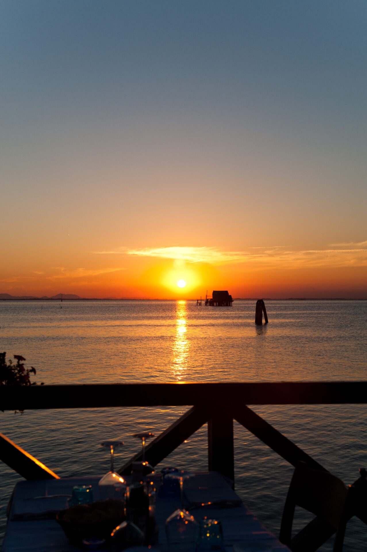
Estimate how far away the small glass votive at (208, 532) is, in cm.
156.0
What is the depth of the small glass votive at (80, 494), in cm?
192.3
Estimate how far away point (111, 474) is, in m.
2.094
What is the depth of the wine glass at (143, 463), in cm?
225.2
